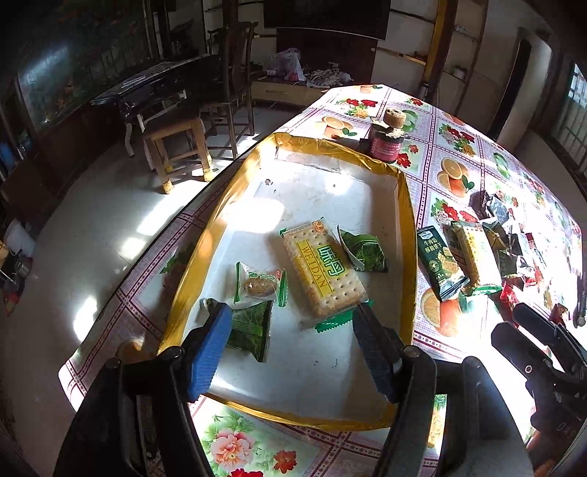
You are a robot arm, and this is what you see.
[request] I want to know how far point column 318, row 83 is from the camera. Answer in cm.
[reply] around 167.4 cm
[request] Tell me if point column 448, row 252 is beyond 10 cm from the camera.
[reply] yes
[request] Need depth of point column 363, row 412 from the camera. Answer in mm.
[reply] around 149 mm
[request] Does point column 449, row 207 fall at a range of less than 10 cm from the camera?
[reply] no
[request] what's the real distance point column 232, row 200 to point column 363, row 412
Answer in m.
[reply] around 0.236 m
